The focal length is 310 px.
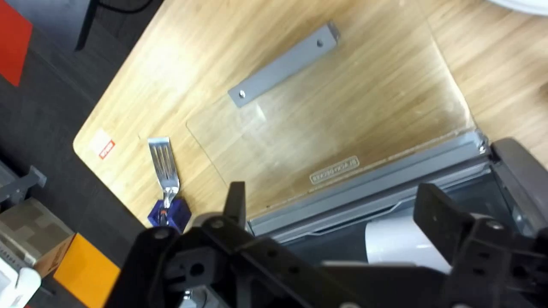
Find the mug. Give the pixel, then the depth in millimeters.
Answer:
(398, 241), 311 millimeters

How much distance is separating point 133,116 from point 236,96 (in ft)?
0.736

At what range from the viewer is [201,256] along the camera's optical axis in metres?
0.112

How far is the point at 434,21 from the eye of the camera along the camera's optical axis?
0.319 m

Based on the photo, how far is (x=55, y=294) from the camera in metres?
2.418

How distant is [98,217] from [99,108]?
160.7 centimetres

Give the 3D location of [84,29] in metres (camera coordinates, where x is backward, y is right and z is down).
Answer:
(-0.411, -0.248, -0.165)

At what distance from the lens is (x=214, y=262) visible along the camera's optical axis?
0.114 meters

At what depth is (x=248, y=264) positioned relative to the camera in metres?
0.090

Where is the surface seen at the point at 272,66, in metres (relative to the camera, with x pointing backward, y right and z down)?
(-0.325, -0.001, -0.092)

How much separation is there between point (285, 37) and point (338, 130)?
131 mm

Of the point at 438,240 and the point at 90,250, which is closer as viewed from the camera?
the point at 438,240

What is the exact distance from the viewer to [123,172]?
54.9cm

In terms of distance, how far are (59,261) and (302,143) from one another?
2367 millimetres

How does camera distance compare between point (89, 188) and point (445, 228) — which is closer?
point (445, 228)

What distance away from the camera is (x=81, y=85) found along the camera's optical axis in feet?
4.858

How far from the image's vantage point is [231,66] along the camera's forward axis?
1.336 ft

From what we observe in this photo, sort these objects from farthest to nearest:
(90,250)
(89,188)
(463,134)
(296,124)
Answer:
(90,250) → (89,188) → (296,124) → (463,134)
